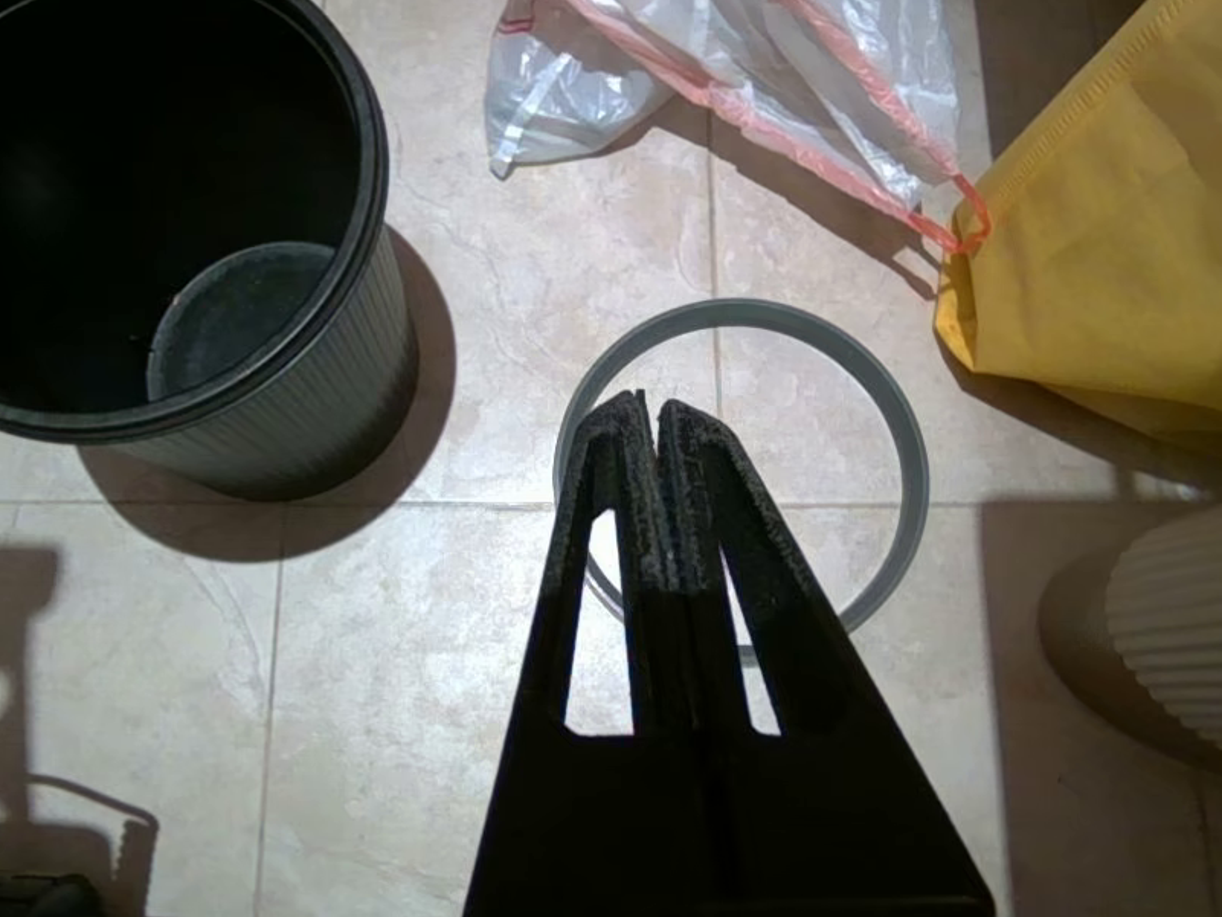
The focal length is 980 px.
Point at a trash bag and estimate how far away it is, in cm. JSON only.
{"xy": [772, 11], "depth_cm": 59.7}
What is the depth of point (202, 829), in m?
0.624
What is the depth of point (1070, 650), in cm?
61.3
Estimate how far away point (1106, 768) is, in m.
0.625
